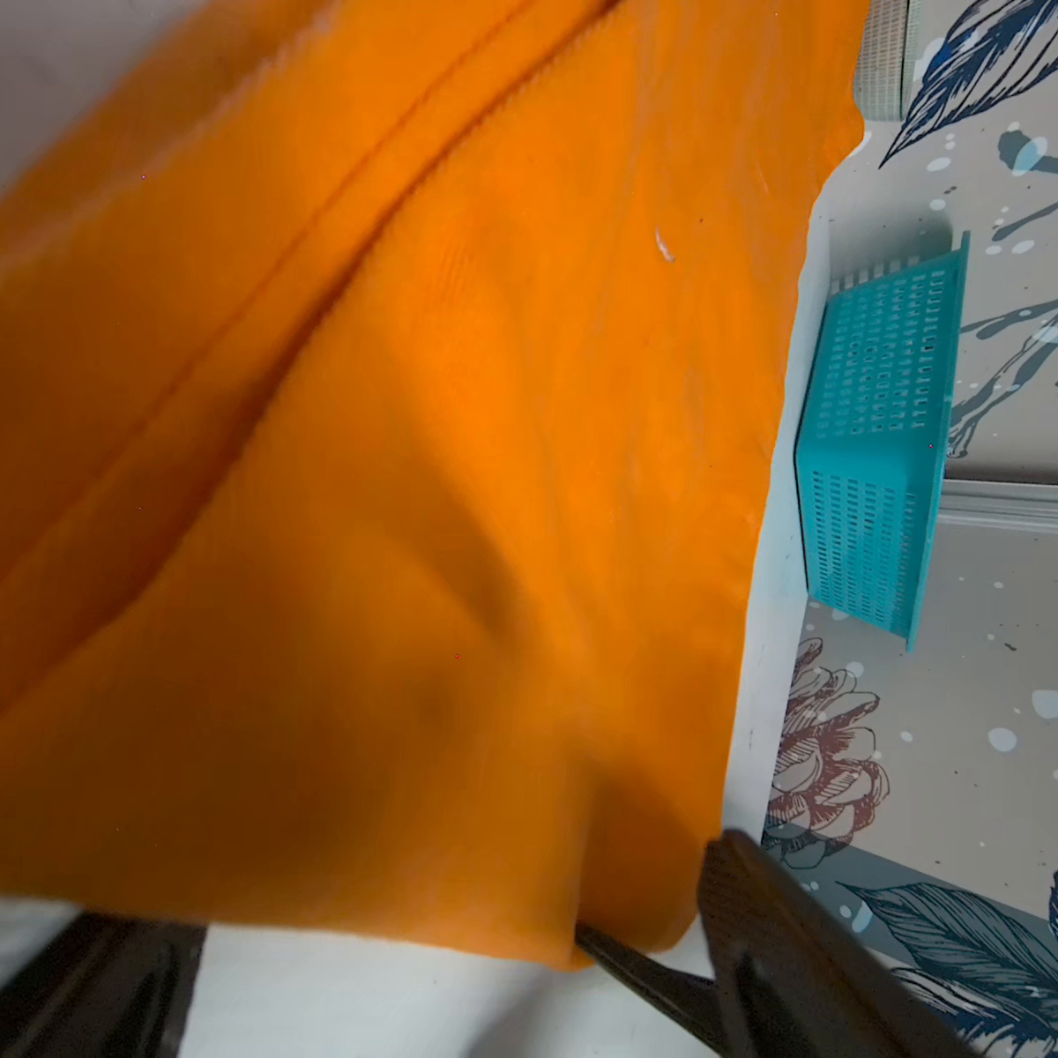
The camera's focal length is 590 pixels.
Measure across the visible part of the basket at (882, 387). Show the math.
True span ≈ 34.2 cm
Opposite edges: (848, 614), (896, 264)
Span in the image = √((896 − 848)² + (614 − 264)²) = 353 px
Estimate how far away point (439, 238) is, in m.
0.093
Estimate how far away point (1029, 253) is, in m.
0.541
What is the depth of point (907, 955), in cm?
58.6
